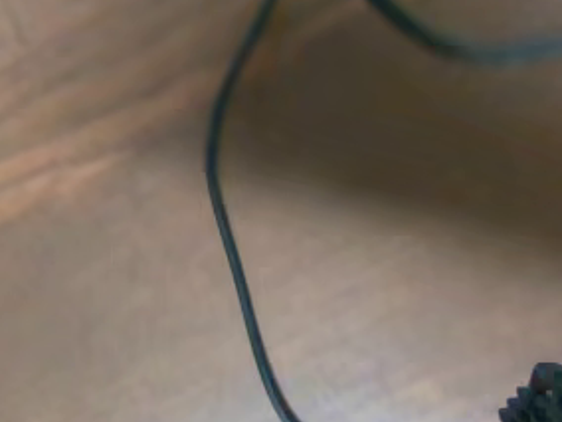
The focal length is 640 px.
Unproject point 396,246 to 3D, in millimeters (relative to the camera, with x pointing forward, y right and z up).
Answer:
(278, 46, -15)

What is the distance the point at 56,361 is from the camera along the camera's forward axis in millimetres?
286

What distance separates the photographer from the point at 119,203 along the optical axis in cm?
29.7

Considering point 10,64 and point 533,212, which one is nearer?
point 533,212

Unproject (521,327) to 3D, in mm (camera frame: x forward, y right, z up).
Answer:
(266, 91, -45)

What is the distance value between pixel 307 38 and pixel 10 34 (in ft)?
0.514

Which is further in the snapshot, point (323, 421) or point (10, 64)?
point (10, 64)

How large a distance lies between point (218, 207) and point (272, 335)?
6.1cm

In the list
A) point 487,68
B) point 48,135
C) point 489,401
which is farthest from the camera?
point 48,135

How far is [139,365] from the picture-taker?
0.281 meters

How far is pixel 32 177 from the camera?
1.002ft

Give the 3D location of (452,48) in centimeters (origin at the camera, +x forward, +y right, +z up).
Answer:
(29.1, 7.2, 7.0)

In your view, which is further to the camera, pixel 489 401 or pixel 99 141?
pixel 99 141

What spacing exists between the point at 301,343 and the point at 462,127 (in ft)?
0.369

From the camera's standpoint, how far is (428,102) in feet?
0.942

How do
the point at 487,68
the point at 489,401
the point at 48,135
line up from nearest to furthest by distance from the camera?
the point at 489,401, the point at 487,68, the point at 48,135

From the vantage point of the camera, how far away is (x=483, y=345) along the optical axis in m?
0.267

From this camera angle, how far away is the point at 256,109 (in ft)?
0.975

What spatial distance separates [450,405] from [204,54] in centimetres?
18.6

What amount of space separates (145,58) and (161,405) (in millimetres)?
164

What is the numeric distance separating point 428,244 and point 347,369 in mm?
61

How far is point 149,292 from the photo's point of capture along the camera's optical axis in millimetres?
287

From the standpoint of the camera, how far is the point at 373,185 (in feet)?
0.931
